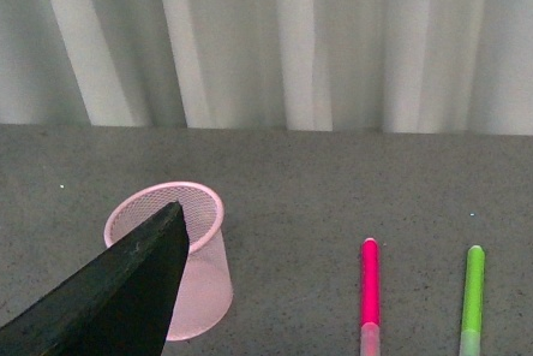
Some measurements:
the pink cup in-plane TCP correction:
11.2cm left, then 24.5cm down
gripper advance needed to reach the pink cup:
17.4cm
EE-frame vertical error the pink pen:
27.5cm down
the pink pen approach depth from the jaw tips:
17.7cm
